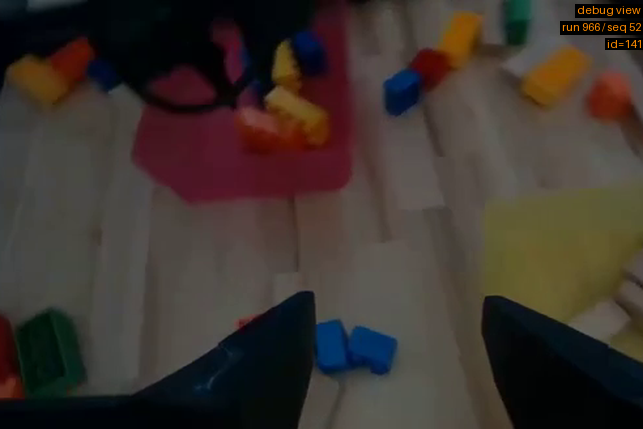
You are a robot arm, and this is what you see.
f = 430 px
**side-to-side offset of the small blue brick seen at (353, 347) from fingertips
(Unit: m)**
Left: 0.018 m.

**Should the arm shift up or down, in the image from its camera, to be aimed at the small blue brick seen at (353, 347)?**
Down.

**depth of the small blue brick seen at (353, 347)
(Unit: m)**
0.297 m.

